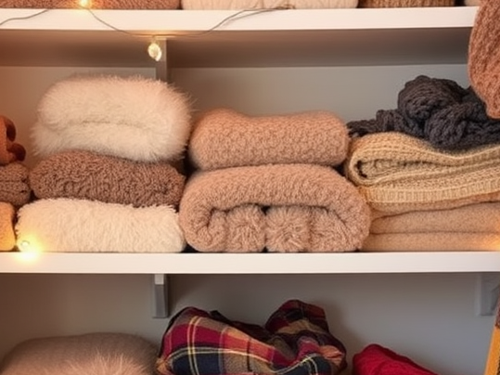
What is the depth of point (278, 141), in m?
1.494
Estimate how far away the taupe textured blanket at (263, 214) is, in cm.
147.0
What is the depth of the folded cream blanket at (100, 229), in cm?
149.2
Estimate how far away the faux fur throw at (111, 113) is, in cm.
151.7
